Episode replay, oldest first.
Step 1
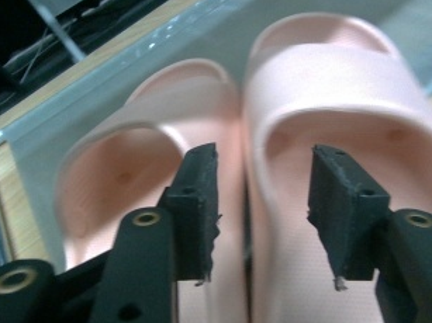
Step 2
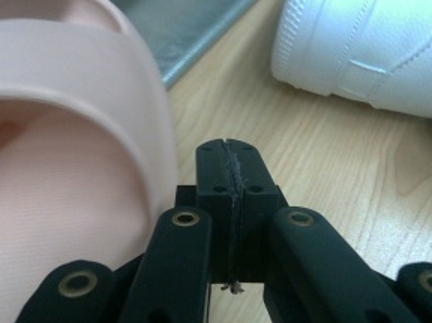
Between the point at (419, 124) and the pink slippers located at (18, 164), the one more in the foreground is the pink slippers located at (18, 164).
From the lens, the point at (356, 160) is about 181 mm away.
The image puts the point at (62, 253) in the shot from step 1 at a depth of 213 mm.
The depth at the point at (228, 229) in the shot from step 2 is 82 mm.
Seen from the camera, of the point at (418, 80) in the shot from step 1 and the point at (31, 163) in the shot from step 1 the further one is the point at (31, 163) in the shot from step 1.
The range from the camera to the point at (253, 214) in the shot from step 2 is 81 mm.
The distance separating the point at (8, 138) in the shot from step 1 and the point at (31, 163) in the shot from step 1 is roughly 53 mm.
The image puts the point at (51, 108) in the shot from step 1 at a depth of 308 mm.
